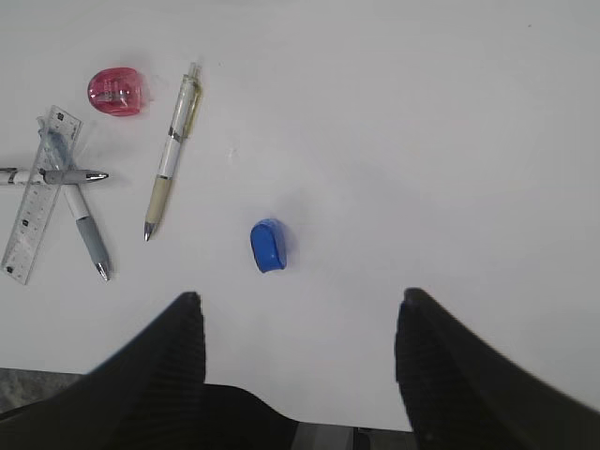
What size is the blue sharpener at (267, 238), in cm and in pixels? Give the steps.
Real span ≈ 3.8 cm
Opposite edges: (265, 219), (272, 270)
Span in the image = √((272 - 265)² + (270 - 219)²) = 51 px
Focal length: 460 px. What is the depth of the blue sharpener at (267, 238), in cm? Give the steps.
Distance = focal length × real span / span in the image = 460 × 3.8 / 51 = 34.3 cm
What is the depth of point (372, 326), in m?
0.359
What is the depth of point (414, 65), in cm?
35.1
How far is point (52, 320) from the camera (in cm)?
40.2
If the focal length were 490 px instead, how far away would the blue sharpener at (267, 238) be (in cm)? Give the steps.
Distance = focal length × real span / span in the image = 490 × 3.8 / 51 = 36.5 cm
